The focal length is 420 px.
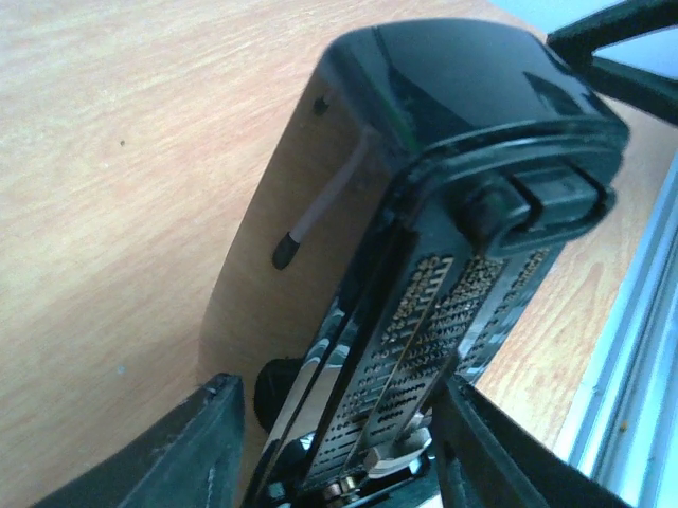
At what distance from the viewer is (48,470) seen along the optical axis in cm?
18.0

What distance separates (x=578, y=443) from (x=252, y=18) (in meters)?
0.467

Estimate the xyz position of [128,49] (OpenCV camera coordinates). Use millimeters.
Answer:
(-182, -178, 361)

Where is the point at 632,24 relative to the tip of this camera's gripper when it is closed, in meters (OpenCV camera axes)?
(0.098, -0.108, 0.040)

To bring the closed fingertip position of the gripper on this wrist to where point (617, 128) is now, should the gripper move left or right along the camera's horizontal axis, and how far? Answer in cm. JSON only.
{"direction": "right", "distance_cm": 3.5}

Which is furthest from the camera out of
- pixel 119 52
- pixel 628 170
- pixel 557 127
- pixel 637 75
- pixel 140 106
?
pixel 628 170

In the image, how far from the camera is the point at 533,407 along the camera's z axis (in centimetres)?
24.3

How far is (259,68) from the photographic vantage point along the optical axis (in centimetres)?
38.4

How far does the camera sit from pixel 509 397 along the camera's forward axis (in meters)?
0.244

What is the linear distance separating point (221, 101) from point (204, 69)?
0.152ft

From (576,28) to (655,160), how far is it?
38.3cm

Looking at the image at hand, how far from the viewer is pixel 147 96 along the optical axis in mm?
331

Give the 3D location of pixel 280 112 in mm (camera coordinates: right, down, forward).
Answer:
(-47, -118, 352)

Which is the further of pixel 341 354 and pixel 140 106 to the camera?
pixel 140 106

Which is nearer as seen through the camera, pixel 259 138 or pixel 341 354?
pixel 341 354

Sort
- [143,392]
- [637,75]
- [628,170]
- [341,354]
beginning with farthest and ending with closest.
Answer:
[628,170]
[143,392]
[637,75]
[341,354]

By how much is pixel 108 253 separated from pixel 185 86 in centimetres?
17.4

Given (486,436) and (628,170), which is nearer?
(486,436)

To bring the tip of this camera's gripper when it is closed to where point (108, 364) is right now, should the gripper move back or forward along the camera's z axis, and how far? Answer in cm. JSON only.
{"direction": "forward", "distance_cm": 11.4}

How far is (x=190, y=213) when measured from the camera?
0.897ft

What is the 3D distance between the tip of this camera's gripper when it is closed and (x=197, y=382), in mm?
142

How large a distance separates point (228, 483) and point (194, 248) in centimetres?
19.4

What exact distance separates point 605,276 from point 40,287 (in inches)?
15.05

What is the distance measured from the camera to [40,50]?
1.106 ft

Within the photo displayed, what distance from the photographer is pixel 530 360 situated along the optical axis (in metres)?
0.261

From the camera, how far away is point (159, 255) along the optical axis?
25.1 centimetres

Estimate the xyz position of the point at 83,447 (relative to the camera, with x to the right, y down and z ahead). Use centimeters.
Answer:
(-11.5, 8.9, 18.7)
